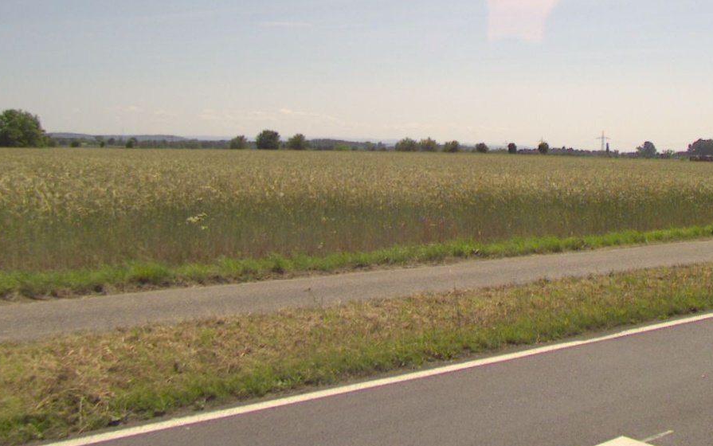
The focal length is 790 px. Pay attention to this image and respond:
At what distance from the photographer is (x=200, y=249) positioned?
41.6 feet

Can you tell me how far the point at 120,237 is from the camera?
12.1m

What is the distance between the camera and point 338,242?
14.2m

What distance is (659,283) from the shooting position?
10.0m

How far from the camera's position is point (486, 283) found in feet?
35.8

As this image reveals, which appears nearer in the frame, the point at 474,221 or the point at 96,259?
the point at 96,259

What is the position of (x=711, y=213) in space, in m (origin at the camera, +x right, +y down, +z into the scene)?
(9.86, -0.25, 21.60)

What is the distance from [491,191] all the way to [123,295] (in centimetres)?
936

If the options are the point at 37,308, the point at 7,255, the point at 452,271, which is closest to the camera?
the point at 37,308

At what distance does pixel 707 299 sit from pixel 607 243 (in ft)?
23.0

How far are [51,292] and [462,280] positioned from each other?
17.5ft

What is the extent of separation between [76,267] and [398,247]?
530 cm

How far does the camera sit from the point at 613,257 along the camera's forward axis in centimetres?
1405

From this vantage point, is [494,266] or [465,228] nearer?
[494,266]

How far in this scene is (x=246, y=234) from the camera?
13440 millimetres

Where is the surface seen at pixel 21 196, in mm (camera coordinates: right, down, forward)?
(-5160, -415, 12506)

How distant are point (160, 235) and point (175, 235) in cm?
23

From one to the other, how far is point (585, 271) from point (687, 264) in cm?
167

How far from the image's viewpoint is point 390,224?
14977mm

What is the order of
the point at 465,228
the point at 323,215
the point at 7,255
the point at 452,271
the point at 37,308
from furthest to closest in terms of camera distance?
the point at 465,228, the point at 323,215, the point at 452,271, the point at 7,255, the point at 37,308

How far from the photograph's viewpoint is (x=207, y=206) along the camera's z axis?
13.2 m

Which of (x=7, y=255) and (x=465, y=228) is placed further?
(x=465, y=228)

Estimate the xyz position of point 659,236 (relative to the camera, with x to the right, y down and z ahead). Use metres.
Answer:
(6.79, 0.30, 17.45)
